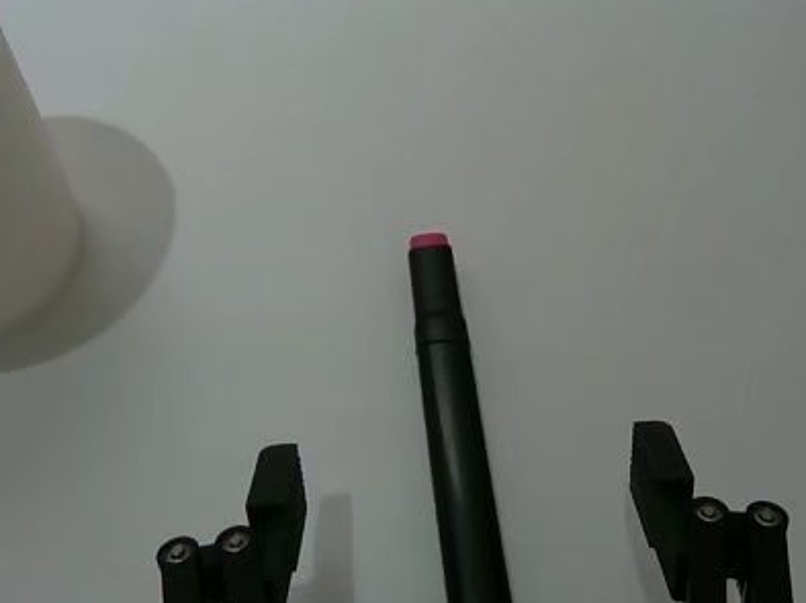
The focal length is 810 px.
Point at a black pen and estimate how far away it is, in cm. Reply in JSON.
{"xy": [477, 583], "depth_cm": 19.3}
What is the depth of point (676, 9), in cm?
32.3
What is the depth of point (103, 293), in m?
0.249
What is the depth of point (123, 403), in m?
0.229
